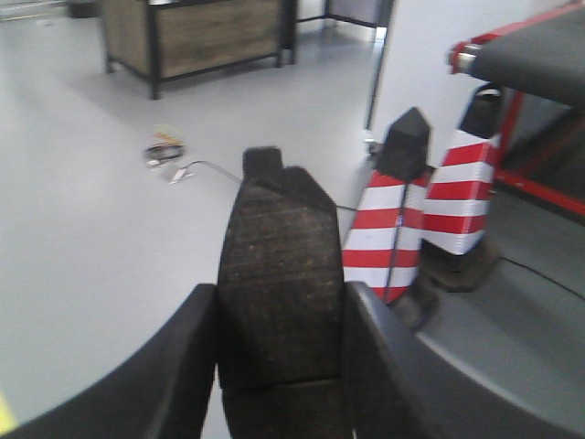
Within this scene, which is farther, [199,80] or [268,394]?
[199,80]

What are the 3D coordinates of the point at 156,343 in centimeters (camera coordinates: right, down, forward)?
(-2.6, 2.9, 9.3)

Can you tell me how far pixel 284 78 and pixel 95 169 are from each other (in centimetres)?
161.8

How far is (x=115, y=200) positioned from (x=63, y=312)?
614mm

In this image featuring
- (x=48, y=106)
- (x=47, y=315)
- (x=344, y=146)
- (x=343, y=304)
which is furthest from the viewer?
(x=48, y=106)

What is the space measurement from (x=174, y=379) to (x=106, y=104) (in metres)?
2.93

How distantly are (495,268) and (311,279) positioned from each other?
174.8 centimetres

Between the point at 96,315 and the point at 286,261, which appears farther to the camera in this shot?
the point at 96,315

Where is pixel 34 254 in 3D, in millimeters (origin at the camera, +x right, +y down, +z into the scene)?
(-887, 196, 1636)

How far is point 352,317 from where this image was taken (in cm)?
10.8

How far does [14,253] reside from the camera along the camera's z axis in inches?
64.50

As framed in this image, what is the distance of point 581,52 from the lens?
1.22 metres

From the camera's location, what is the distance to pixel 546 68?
116.0 cm

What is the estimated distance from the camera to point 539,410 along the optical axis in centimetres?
119.1

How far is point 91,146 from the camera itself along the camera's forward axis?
231.3 centimetres

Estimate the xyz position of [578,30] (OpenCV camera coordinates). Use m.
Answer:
(0.917, -0.524, 1.397)

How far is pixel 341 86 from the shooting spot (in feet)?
10.42

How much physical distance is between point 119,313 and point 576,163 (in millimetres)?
2241

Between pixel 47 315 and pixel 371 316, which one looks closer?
pixel 371 316

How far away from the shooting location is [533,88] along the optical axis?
3.906 feet

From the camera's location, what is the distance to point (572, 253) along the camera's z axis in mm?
1749

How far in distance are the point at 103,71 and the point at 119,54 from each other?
1.000 feet

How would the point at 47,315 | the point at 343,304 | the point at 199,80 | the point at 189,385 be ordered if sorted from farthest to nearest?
1. the point at 199,80
2. the point at 47,315
3. the point at 343,304
4. the point at 189,385
